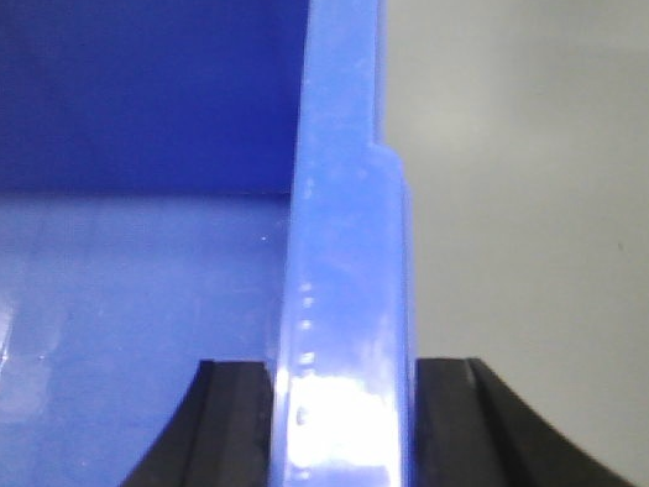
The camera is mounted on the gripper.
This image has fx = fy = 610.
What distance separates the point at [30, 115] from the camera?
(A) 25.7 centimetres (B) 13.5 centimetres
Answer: (A) 25.7 centimetres
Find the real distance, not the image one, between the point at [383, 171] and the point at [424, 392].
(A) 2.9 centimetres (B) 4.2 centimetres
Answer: (B) 4.2 centimetres
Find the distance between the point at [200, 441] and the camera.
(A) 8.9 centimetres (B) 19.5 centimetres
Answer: (A) 8.9 centimetres
